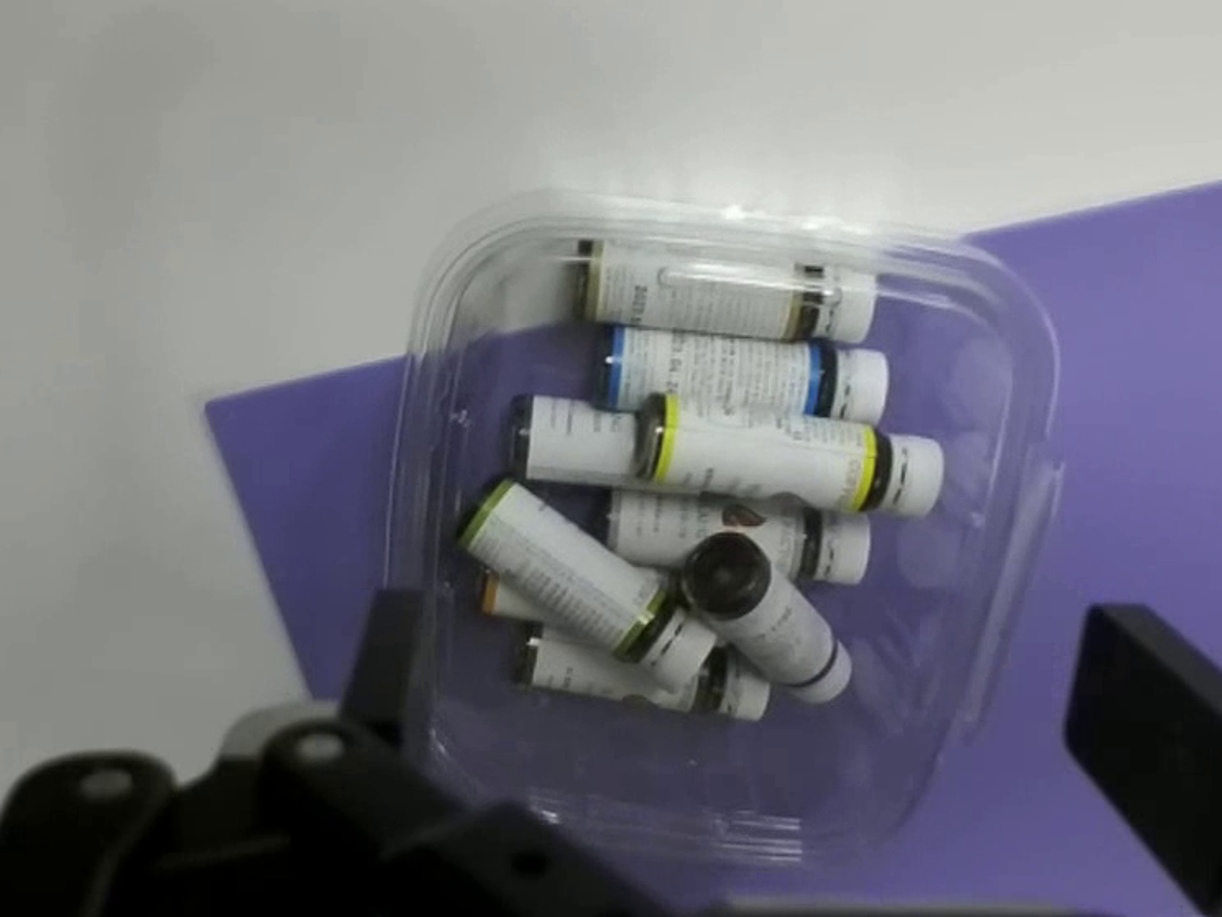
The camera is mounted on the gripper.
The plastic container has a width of 19.7 centimeters.
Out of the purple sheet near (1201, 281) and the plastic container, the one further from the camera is the plastic container.
